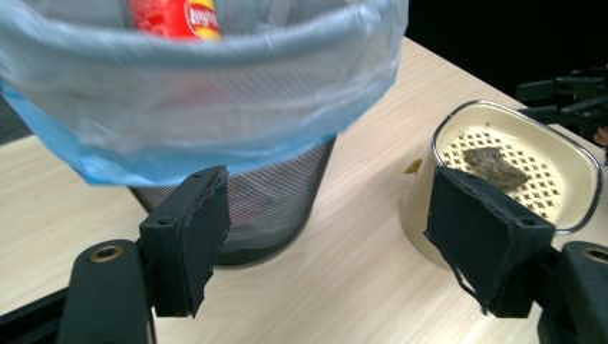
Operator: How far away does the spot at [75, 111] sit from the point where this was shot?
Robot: The spot at [75, 111] appears at a camera distance of 13.6 cm.
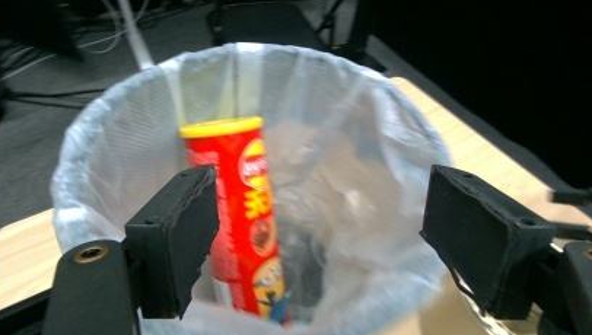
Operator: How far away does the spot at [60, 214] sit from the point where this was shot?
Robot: The spot at [60, 214] appears at a camera distance of 16.4 cm.
